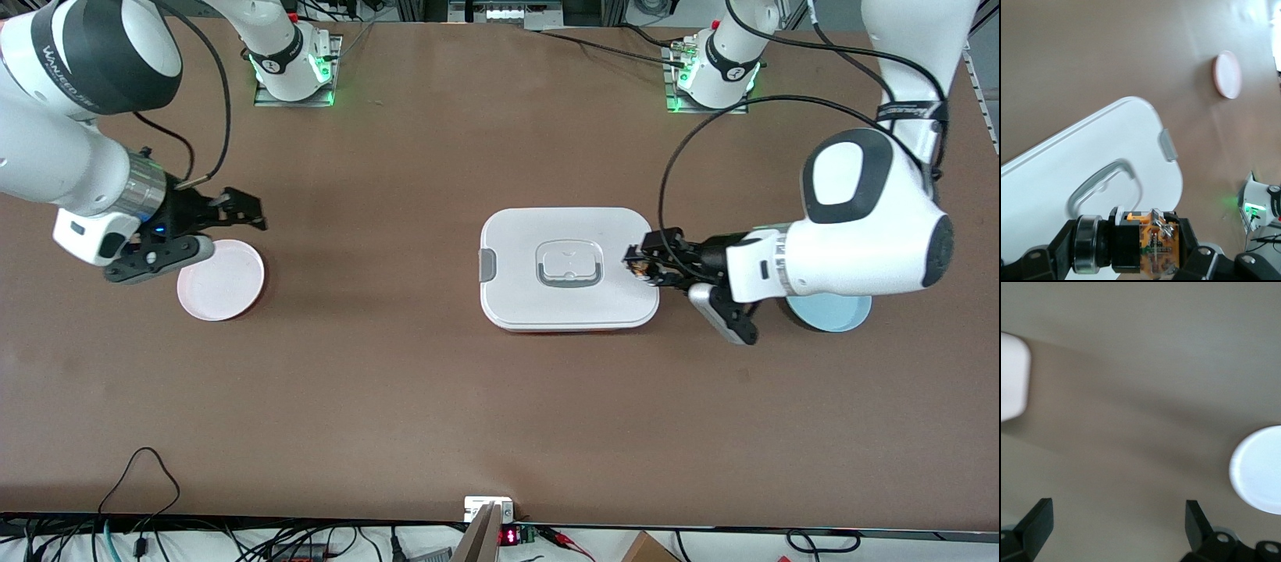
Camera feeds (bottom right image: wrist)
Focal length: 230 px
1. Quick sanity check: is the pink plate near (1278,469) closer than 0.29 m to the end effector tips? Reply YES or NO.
NO
